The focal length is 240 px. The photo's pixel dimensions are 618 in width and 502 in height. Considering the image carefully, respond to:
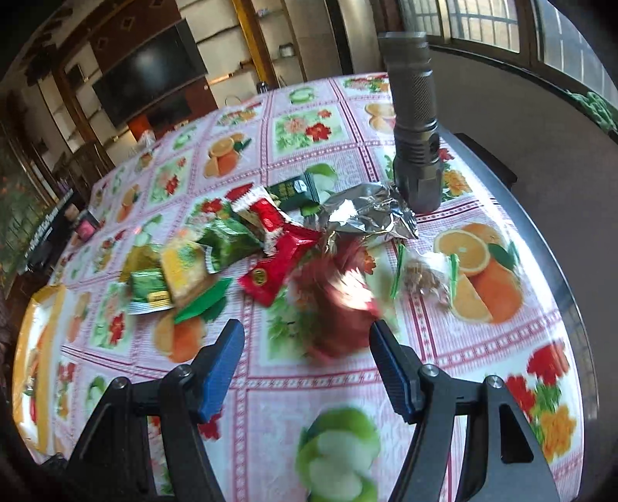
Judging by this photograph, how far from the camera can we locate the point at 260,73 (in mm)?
1607

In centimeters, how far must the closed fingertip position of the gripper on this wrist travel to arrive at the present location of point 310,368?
3.2

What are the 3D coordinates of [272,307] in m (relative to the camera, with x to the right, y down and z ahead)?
(-0.024, 0.034, 0.172)

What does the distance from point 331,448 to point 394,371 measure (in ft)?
0.25

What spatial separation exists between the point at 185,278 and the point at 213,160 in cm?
21.7

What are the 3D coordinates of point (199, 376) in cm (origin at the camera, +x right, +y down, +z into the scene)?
(-3.8, 4.1, 7.2)

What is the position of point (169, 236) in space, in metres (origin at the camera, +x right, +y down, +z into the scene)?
(-0.171, -0.030, 0.262)

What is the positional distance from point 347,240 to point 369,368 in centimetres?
9.1

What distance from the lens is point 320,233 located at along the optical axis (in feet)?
0.60

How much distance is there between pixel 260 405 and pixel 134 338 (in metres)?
0.15

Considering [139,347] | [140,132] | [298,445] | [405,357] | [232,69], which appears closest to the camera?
[405,357]

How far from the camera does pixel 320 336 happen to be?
150 millimetres

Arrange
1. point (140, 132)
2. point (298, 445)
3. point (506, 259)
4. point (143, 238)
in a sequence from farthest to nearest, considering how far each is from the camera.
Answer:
point (140, 132) > point (143, 238) > point (506, 259) > point (298, 445)

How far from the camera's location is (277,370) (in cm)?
14.3

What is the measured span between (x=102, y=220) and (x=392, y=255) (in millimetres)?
576

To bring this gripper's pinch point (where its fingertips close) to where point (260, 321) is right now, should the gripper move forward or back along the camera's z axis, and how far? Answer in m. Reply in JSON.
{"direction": "forward", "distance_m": 0.039}

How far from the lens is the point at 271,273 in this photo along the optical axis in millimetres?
175

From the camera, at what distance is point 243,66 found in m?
1.58

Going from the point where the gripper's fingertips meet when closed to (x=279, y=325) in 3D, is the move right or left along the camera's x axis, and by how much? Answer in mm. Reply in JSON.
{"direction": "left", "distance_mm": 20}

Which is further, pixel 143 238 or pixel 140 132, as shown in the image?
pixel 140 132

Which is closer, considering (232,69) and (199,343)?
(199,343)

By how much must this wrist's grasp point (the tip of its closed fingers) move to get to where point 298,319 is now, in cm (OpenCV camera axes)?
(-0.6, 0.4, 3.2)

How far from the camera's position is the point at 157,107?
1695mm

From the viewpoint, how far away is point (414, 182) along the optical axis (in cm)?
17.2

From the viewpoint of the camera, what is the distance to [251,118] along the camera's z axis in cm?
34.7

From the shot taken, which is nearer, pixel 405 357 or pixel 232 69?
pixel 405 357

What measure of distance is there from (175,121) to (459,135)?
8.148ft
